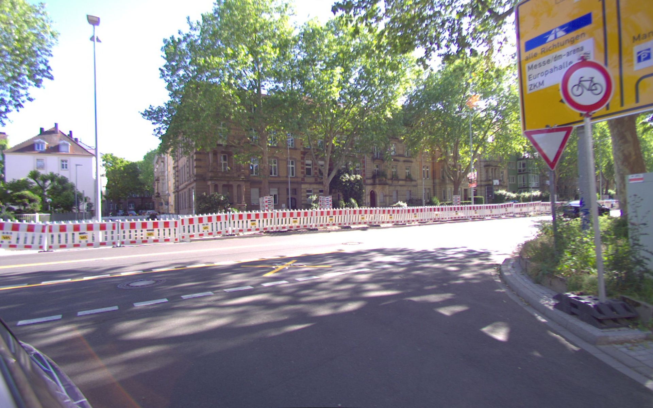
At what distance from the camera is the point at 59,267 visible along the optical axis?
29.1 feet

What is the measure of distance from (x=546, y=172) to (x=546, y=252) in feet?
290

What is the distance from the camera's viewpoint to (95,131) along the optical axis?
14.1 meters

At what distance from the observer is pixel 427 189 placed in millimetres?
58409

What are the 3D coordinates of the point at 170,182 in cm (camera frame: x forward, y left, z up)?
(6082, 2710, 361)

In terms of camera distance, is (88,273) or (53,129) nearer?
(88,273)

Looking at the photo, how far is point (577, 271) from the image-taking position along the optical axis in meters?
4.92

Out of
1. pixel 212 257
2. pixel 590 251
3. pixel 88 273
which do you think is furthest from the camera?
pixel 212 257

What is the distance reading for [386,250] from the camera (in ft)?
35.6

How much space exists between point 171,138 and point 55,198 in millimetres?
19716

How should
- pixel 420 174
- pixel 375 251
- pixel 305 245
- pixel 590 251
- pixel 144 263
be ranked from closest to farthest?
pixel 590 251
pixel 144 263
pixel 375 251
pixel 305 245
pixel 420 174

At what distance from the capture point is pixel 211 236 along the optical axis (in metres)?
14.9

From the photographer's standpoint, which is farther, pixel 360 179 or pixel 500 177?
pixel 500 177

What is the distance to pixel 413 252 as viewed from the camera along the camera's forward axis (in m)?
10.3

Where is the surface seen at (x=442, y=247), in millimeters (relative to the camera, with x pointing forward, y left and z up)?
(11377, -4078, -1453)

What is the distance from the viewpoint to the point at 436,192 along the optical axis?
193 feet

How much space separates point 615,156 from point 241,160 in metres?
29.2

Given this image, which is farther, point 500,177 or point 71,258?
point 500,177

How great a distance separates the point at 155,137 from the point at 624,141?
29.4 meters

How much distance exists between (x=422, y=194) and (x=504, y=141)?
1669 centimetres

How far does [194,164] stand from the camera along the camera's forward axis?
121 ft

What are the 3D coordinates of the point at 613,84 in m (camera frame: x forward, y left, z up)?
(3.79, -3.26, 1.28)

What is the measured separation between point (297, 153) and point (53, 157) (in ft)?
146
